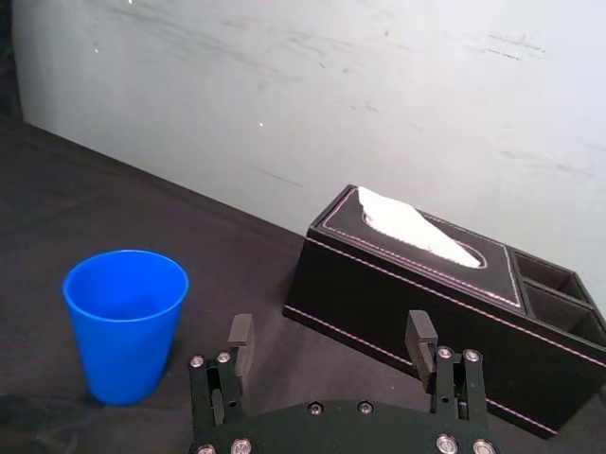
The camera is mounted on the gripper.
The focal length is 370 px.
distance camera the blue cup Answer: roughly 24.3 cm
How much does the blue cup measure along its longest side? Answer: roughly 9.2 cm
